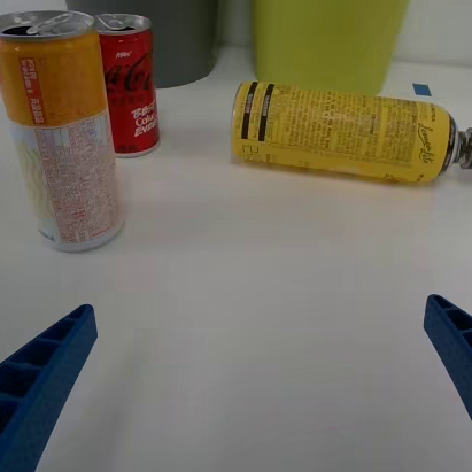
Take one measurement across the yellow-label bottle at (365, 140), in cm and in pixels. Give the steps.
Real size ≈ 6.3 cm
Opposite edges: (361, 177), (371, 96)
Apparent size = √((371 − 361)² + (177 − 96)²) = 82 px
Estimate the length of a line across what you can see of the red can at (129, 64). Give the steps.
Real size ≈ 11.0 cm
Opposite edges: (122, 14), (142, 153)
Apparent size = √((142 − 122)² + (153 − 14)²) = 140 px
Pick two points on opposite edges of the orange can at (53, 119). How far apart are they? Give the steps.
Real size ≈ 13.7 cm
Opposite edges: (39, 11), (71, 250)
Apparent size = √((71 − 39)² + (250 − 11)²) = 241 px
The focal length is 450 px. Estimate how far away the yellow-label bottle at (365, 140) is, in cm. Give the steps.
Distance = focal length × real size / apparent size = 450 × 6.3 / 82 = 34.6 cm
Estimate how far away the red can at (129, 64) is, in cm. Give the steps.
Distance = focal length × real size / apparent size = 450 × 11.0 / 140 = 35.4 cm
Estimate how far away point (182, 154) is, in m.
0.386
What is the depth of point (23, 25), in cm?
22.0
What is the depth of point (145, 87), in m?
0.351
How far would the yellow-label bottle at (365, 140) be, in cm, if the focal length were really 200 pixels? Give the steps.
Distance = focal length × real size / apparent size = 200 × 6.3 / 82 = 15.4 cm
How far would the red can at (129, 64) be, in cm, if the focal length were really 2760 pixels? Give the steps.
Distance = focal length × real size / apparent size = 2760 × 11.0 / 140 = 216.9 cm
